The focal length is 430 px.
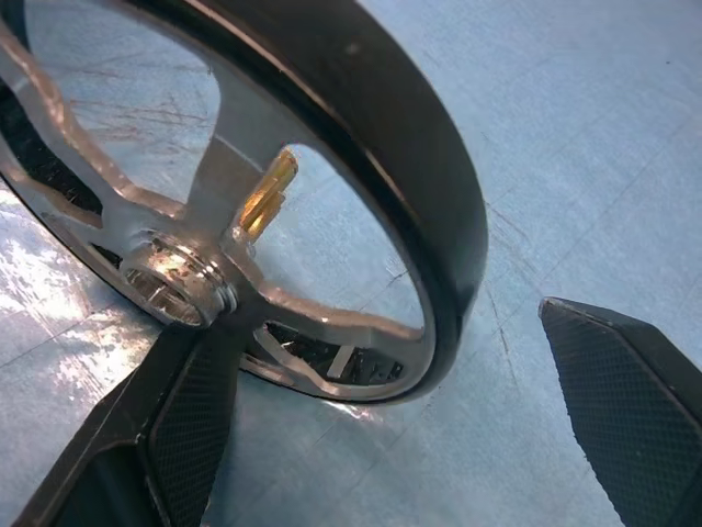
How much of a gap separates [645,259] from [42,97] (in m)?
0.204

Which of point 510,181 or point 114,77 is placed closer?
point 114,77

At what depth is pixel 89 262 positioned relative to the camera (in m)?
0.093

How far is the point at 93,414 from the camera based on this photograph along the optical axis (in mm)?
63

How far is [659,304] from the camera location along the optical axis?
0.548ft

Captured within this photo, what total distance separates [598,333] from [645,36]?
282 mm

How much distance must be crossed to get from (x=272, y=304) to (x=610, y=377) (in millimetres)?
60

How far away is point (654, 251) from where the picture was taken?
0.592 ft

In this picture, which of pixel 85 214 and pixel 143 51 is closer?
pixel 85 214

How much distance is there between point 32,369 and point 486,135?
167 mm

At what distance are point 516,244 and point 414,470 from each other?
8.6 centimetres

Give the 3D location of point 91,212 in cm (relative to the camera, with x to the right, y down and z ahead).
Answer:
(-4.7, -0.9, 8.0)

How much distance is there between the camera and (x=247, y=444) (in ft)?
0.321

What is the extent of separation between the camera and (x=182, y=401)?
6.7 cm

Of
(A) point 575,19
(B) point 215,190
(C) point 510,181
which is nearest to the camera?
(B) point 215,190

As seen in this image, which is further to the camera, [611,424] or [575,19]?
[575,19]

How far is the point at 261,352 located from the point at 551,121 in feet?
0.572

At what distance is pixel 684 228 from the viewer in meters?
0.197

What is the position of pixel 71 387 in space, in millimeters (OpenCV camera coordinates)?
(-59, 27, 92)

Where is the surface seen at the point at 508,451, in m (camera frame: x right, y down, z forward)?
(0.045, 0.052, 0.118)

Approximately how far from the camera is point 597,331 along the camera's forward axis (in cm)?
7.8

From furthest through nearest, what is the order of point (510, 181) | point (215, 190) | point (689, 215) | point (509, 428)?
point (689, 215) → point (510, 181) → point (509, 428) → point (215, 190)

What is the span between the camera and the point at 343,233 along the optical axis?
5.10 inches
